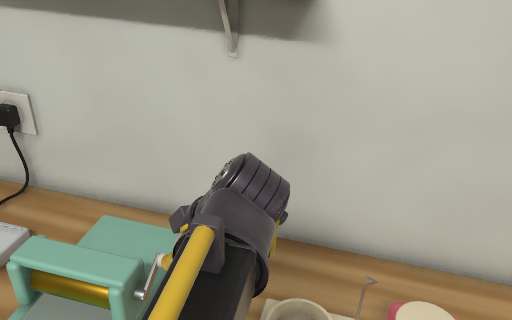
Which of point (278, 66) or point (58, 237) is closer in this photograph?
point (278, 66)

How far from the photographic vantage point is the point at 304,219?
78.0 cm

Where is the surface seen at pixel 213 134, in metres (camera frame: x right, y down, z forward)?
(-0.072, -0.043, 0.740)

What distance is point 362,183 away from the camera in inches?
28.10

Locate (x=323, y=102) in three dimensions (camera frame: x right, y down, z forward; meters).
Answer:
(0.103, -0.087, 0.662)

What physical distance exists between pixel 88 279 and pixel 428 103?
52.1cm

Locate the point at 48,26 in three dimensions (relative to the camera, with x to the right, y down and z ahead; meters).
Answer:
(-0.343, -0.221, 0.719)

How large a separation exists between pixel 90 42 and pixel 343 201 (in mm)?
497

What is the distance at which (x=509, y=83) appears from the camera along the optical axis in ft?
1.909

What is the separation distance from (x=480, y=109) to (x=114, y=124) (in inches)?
23.43

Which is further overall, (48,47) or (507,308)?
(48,47)

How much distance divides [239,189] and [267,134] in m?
0.311

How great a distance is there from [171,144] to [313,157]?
253mm

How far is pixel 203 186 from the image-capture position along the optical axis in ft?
2.630

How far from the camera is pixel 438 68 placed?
59.5 centimetres

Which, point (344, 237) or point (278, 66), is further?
point (344, 237)

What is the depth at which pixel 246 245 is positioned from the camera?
0.345 meters

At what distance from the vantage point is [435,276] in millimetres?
742

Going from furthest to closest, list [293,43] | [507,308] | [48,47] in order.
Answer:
[48,47]
[507,308]
[293,43]

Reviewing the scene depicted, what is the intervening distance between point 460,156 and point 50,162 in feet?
2.461

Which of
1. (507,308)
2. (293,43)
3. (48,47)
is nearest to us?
(293,43)

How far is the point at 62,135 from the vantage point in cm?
82.8

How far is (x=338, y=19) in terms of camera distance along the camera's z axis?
597mm
